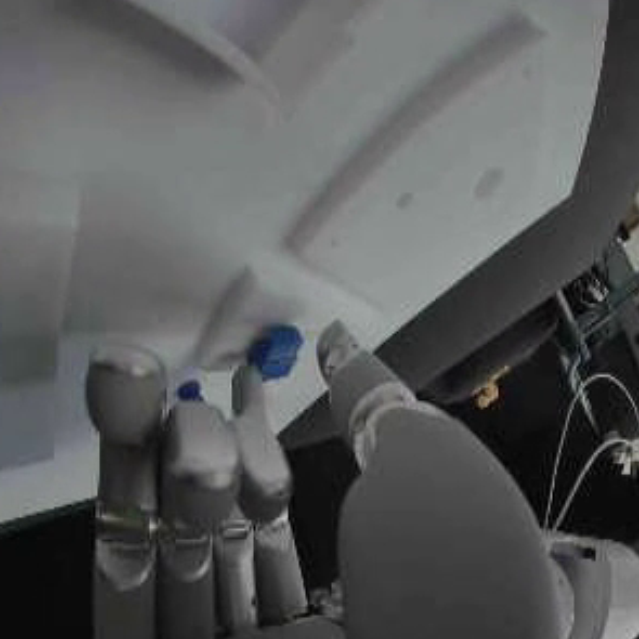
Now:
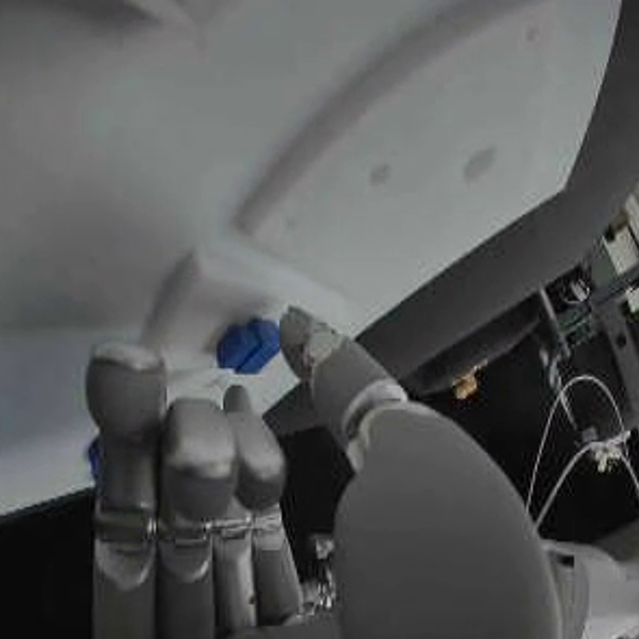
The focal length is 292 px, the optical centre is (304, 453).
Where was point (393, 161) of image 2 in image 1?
[416, 188]
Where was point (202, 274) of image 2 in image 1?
[256, 287]
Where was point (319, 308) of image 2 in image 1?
[352, 318]
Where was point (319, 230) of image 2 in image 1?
[355, 249]
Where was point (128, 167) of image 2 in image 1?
[203, 196]
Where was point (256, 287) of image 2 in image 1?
[299, 299]
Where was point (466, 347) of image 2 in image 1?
[487, 353]
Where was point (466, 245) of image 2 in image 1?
[482, 254]
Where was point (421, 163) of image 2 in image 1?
[439, 188]
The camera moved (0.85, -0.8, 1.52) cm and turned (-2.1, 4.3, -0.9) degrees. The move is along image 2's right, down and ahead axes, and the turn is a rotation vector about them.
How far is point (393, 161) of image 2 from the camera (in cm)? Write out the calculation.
In image 1: (416, 188)
Lens distortion: too large to triangulate
Estimated depth ≈ 7.3 cm
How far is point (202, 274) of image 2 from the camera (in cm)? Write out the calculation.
In image 1: (256, 287)
Lens distortion: too large to triangulate
Estimated depth ≈ 8.4 cm
